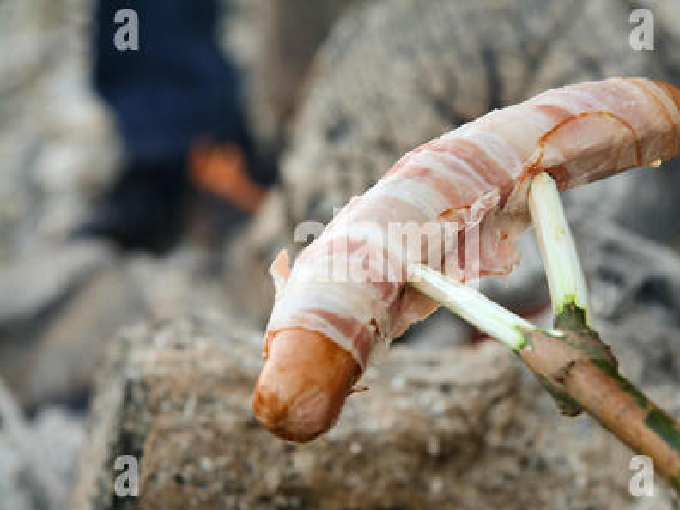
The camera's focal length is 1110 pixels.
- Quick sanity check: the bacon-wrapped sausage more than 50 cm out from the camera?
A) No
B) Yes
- A)
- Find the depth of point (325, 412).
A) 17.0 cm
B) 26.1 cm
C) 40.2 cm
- B)
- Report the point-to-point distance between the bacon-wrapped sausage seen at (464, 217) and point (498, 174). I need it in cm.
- 1.5 cm
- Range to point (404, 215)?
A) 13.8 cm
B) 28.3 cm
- B)
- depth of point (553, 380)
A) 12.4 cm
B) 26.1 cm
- B)
